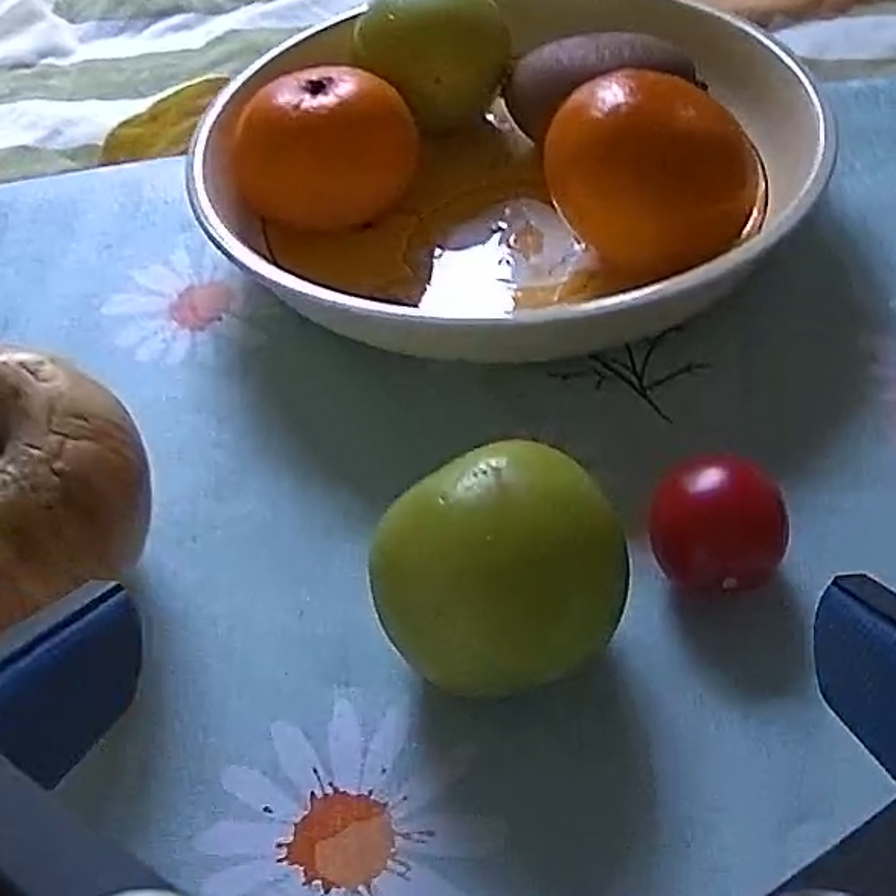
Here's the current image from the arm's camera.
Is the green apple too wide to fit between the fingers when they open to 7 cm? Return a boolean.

False

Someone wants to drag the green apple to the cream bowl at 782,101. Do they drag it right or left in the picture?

Right.

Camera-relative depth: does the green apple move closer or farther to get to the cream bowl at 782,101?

Farther.

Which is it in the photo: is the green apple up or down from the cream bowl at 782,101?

Down.

